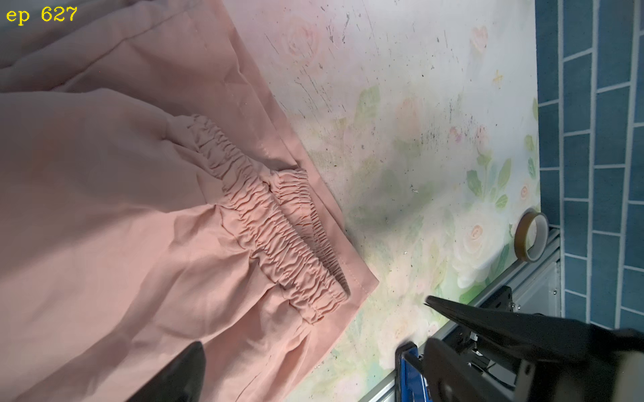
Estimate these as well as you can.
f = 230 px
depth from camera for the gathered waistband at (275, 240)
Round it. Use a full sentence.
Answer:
From the viewpoint of this photo, the gathered waistband at (275, 240) is 7 inches away.
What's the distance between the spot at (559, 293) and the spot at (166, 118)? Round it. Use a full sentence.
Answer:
In the real scene, the spot at (559, 293) and the spot at (166, 118) are separated by 33 inches, point to point.
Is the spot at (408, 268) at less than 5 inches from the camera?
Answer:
nope
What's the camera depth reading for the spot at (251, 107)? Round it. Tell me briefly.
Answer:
The scene depth at the spot at (251, 107) is 8 inches.
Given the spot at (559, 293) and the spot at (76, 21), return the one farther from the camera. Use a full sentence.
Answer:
Between the spot at (559, 293) and the spot at (76, 21), the one lying at greater depth is the spot at (559, 293).
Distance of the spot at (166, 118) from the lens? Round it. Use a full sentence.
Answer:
From the lens, the spot at (166, 118) is about 6 inches away.
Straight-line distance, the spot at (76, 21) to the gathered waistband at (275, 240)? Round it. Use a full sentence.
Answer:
distance from the spot at (76, 21) to the gathered waistband at (275, 240) is roughly 7 inches
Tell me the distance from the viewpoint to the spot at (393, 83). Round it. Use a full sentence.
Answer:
The spot at (393, 83) lies at roughly 11 inches from the camera.
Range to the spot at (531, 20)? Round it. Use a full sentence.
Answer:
In this image, the depth of the spot at (531, 20) is roughly 14 inches.
